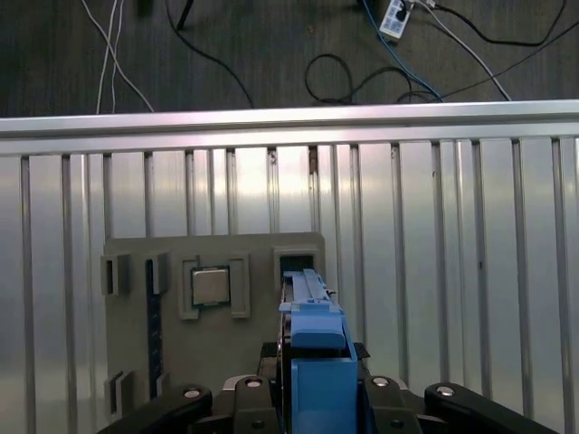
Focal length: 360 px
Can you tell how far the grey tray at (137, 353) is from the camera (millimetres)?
approximately 334 millimetres
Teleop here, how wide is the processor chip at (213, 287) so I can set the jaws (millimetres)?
approximately 33 millimetres
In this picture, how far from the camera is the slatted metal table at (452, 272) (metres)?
approximately 0.348 metres
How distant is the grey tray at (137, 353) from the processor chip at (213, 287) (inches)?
approximately 3.8 inches
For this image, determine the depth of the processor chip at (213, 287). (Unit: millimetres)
approximately 328 millimetres
